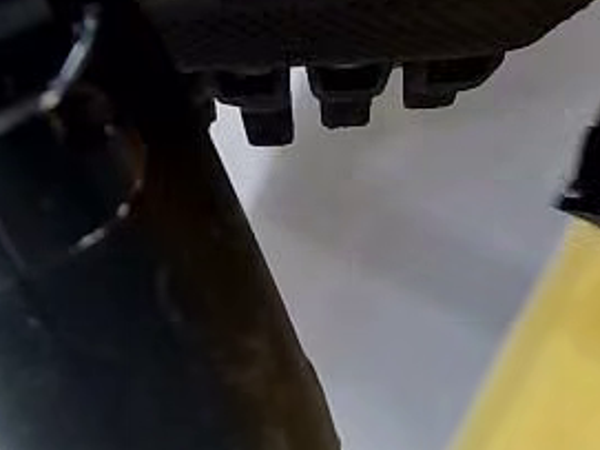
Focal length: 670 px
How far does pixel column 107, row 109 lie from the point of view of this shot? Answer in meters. Roughly 0.049 meters from the viewpoint.
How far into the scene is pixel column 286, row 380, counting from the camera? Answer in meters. It's roughly 0.066 meters from the lens.
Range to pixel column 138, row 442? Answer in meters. Looks like 0.057 meters.
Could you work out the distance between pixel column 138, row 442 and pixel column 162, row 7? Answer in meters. That's roughly 0.040 meters.
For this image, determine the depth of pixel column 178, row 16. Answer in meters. It's about 0.067 meters away.
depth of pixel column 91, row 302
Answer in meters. That's 0.051 meters.
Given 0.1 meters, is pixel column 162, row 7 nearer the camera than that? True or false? True
